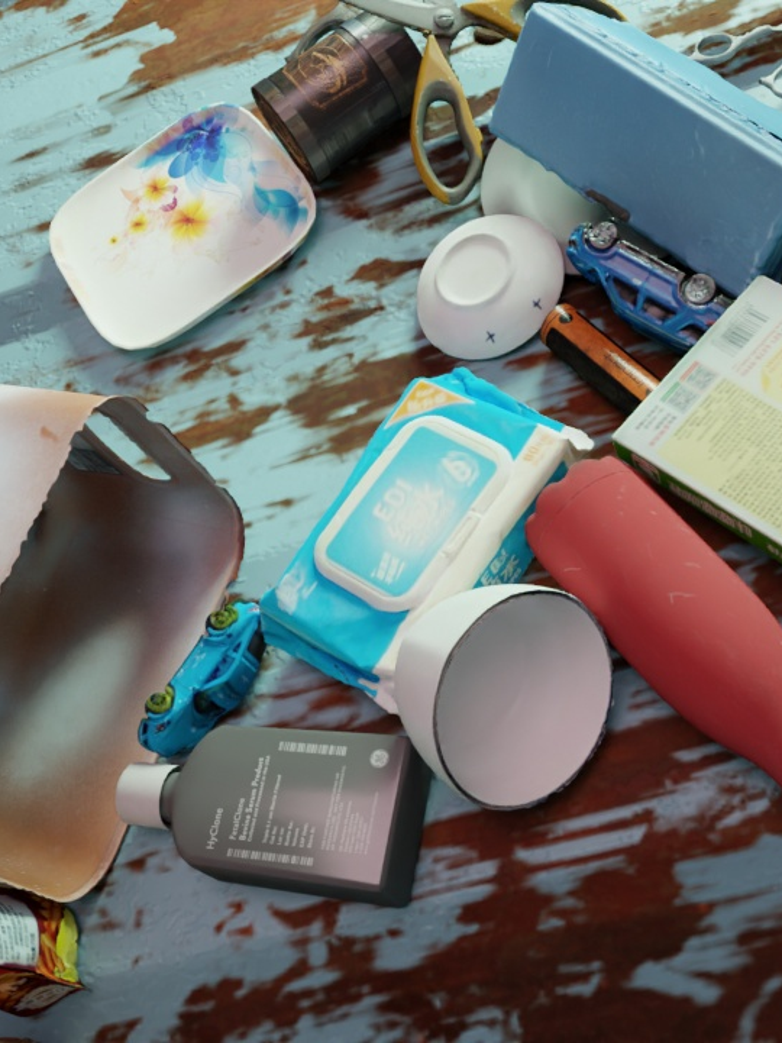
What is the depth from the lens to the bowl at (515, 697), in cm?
69.4
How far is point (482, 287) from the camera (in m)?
0.84
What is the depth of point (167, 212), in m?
0.98
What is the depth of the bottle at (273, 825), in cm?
73.5
